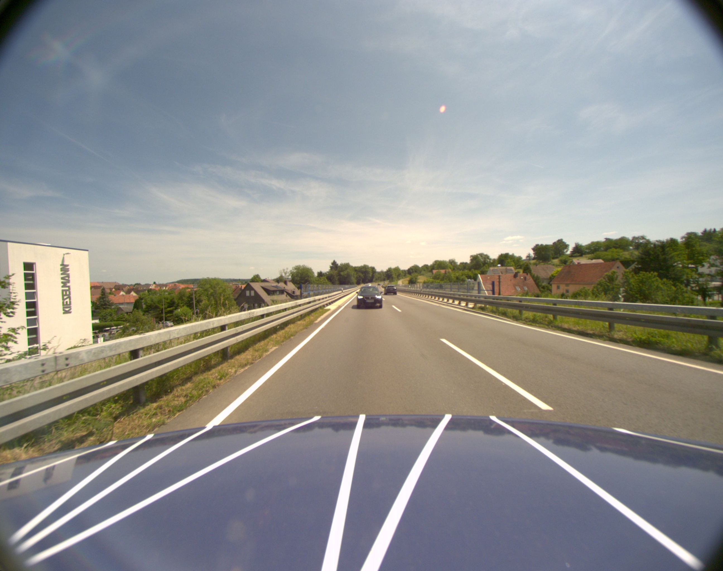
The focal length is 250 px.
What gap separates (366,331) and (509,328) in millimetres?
5338

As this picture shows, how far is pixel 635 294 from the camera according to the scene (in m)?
36.1

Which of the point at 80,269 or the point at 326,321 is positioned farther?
the point at 80,269

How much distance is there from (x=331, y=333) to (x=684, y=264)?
349 feet

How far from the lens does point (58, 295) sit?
34671mm

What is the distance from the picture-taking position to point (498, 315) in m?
12.0

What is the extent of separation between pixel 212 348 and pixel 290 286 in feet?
236

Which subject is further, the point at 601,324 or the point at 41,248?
the point at 41,248

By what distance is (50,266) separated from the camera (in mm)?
33830

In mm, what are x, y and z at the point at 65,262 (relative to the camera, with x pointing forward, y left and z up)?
(35561, 41658, 3562)

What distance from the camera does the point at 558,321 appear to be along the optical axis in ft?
29.7

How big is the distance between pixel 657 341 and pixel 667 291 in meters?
45.6

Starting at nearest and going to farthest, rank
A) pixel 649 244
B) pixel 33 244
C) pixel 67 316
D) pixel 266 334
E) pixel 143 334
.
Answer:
pixel 266 334 → pixel 143 334 → pixel 33 244 → pixel 67 316 → pixel 649 244

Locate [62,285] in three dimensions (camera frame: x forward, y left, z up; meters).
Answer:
(35.11, 41.55, 0.37)

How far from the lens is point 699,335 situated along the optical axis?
505cm

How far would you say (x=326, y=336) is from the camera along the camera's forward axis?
8518 mm

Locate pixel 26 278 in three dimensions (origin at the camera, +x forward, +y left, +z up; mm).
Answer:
(31419, 41700, 1235)

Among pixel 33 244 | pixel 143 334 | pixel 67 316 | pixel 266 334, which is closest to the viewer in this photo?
pixel 266 334

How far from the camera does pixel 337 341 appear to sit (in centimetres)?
761

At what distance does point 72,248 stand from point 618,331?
57469 mm

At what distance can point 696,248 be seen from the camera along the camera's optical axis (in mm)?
66731

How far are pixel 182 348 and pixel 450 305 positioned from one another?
55.3 feet

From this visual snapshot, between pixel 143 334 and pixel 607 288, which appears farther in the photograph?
pixel 607 288
